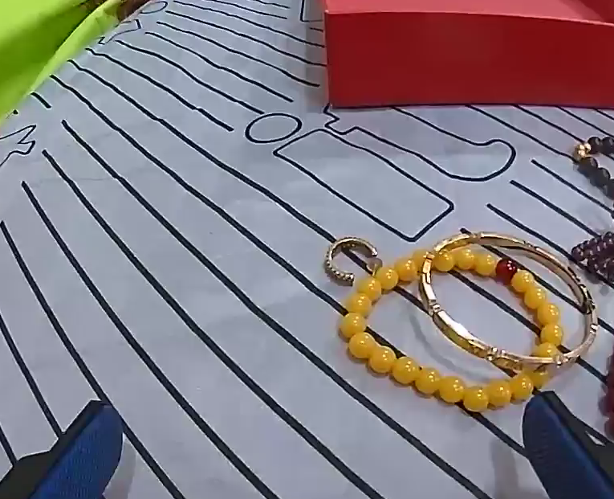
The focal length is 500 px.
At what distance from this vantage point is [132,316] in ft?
0.51

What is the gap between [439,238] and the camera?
172 mm

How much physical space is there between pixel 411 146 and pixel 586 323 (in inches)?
4.18

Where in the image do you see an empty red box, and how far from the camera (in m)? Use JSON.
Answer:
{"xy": [518, 63], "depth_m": 0.211}

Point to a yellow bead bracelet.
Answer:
[398, 361]

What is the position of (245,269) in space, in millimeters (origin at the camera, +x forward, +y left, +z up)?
(168, 21, -7)

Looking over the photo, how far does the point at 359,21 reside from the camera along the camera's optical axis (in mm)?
197

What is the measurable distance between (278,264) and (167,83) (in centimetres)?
15.6

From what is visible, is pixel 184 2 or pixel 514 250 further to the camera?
pixel 184 2

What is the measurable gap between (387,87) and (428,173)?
0.05 meters

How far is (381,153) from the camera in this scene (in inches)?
8.11

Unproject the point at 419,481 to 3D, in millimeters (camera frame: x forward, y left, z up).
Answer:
(115, -29, -60)

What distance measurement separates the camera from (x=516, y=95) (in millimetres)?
224

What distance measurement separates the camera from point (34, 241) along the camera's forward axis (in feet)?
0.60

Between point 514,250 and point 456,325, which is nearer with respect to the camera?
point 456,325

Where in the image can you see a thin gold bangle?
(466, 334)

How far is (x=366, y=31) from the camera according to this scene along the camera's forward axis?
200mm

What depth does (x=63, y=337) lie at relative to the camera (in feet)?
0.50

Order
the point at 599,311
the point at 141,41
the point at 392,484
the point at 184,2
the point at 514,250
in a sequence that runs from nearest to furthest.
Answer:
the point at 392,484, the point at 599,311, the point at 514,250, the point at 141,41, the point at 184,2

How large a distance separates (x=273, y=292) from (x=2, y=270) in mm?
114
